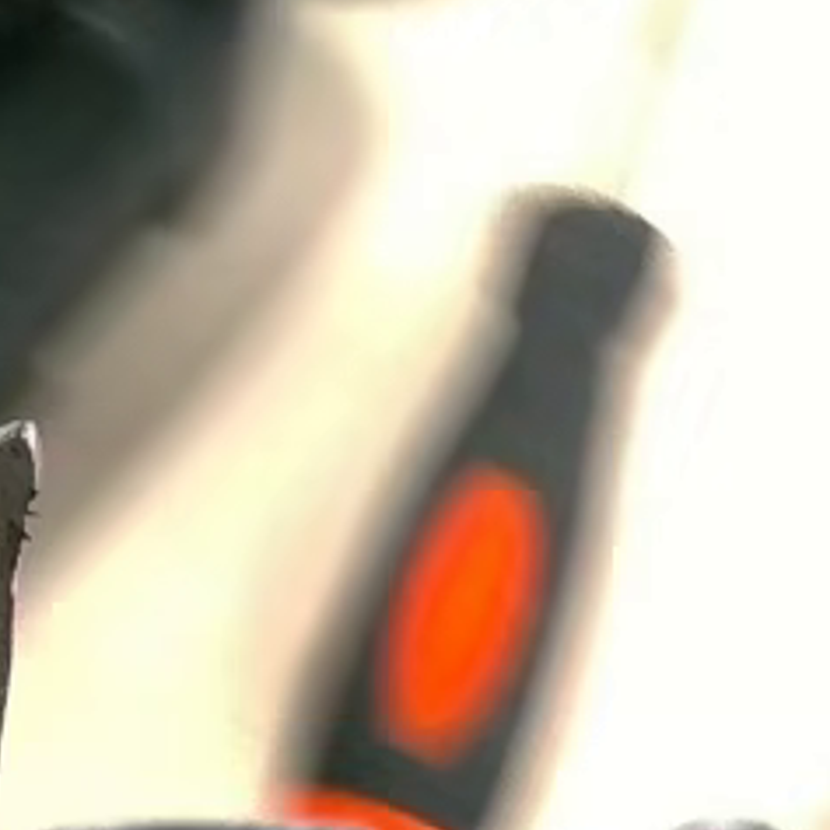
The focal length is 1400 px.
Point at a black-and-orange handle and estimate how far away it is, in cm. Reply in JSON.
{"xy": [474, 593], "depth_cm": 15.0}
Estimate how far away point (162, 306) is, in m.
0.172
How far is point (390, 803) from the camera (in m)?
0.138
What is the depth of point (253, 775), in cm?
15.2
